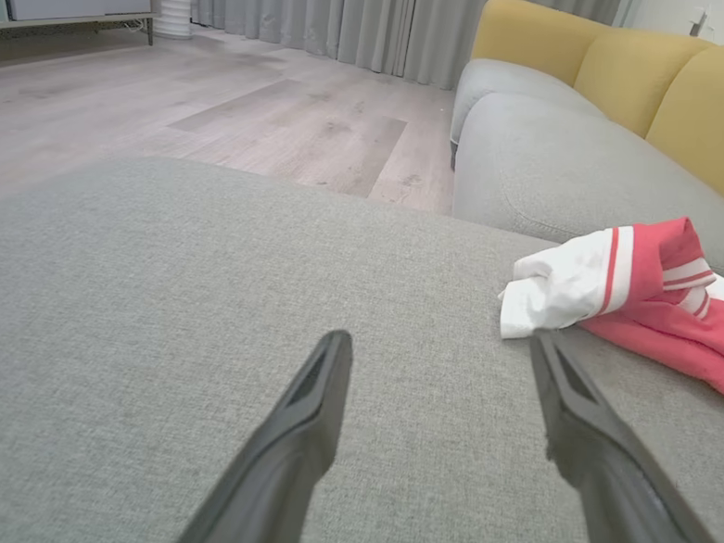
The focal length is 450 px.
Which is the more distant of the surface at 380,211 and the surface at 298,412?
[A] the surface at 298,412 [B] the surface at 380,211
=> [B] the surface at 380,211
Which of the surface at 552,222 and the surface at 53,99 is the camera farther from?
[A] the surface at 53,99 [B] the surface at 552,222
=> [A] the surface at 53,99
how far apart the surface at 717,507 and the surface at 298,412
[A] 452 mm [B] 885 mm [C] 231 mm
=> [C] 231 mm
